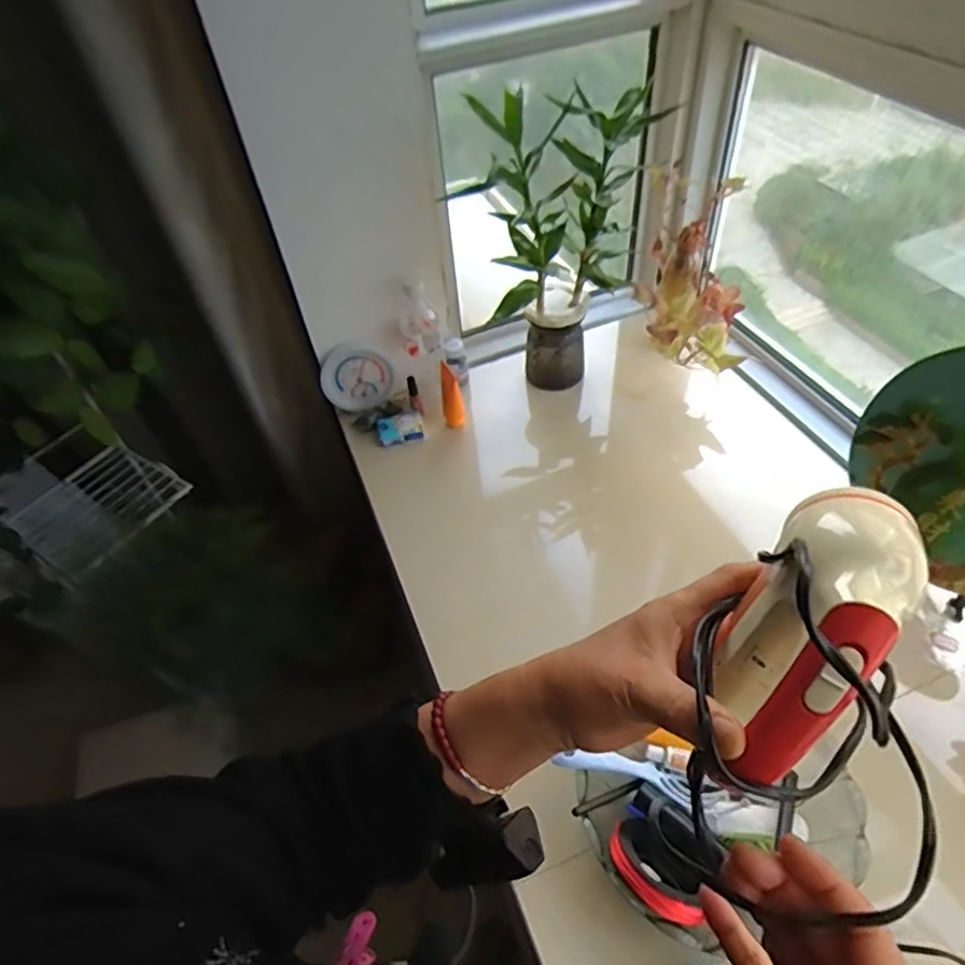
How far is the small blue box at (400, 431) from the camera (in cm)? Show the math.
Opposite edges: (376, 434), (422, 423)
Real size ≈ 8.0 cm
Apparent size = √((422 - 376)² + (434 - 423)²) = 47 px
Focal length ≈ 630 px
Distance = focal length · real size / apparent size = 630 · 8.0 / 47 = 107.2 cm
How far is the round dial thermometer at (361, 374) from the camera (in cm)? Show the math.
Opposite edges: (319, 378), (394, 378)
Real size ≈ 12.5 cm
Apparent size = 394 - 319 = 75 px
Distance = focal length · real size / apparent size = 630 · 12.5 / 75 = 105.0 cm
